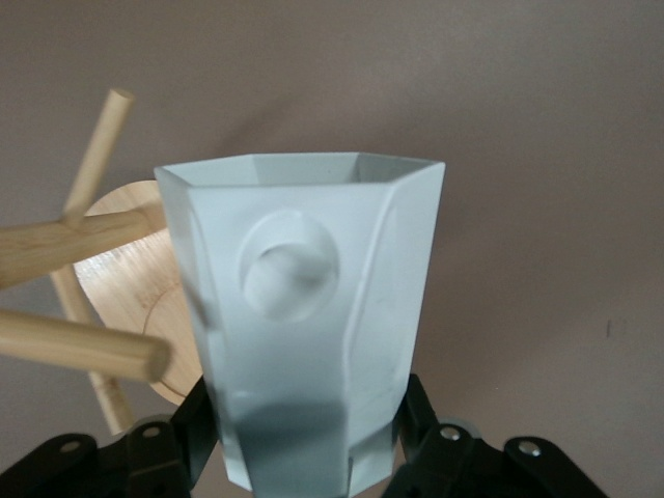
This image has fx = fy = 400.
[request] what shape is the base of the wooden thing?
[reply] round, like a disc
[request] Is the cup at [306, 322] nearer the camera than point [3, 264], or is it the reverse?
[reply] The cup at [306, 322].
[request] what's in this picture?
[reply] a pale, angular cup sits between two black gripper fingers, with a wooden rack with round pegs and a round base behind it on a plain grayish-brown surface.
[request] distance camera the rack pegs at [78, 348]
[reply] Approx. 0.083 m.
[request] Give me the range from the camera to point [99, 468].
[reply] Approx. 0.104 m.
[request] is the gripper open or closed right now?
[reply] it's open, with its fingers spread apart on either side of an object.
